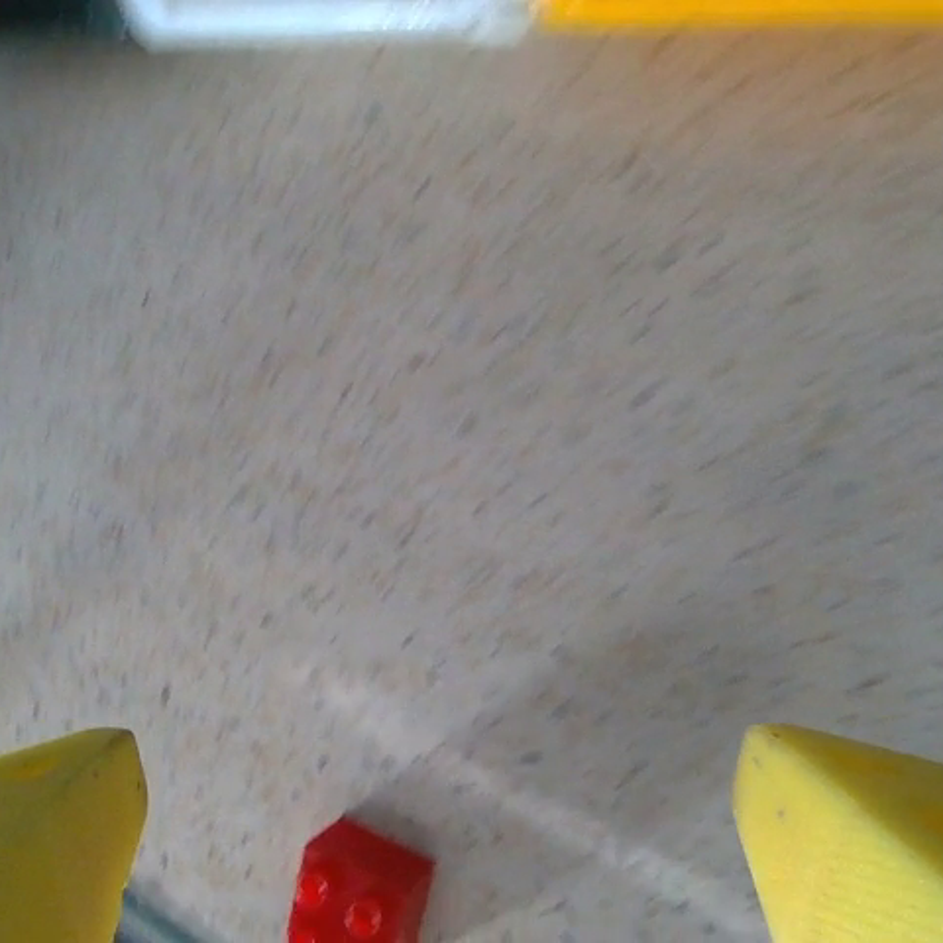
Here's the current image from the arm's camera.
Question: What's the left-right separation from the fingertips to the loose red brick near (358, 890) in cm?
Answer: 1.9 centimetres left

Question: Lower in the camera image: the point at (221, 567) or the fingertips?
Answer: The fingertips

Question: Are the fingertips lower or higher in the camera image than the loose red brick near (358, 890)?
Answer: Higher

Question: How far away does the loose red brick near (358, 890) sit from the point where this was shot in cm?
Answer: 20.1 centimetres

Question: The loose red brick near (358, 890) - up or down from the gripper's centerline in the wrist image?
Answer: Down

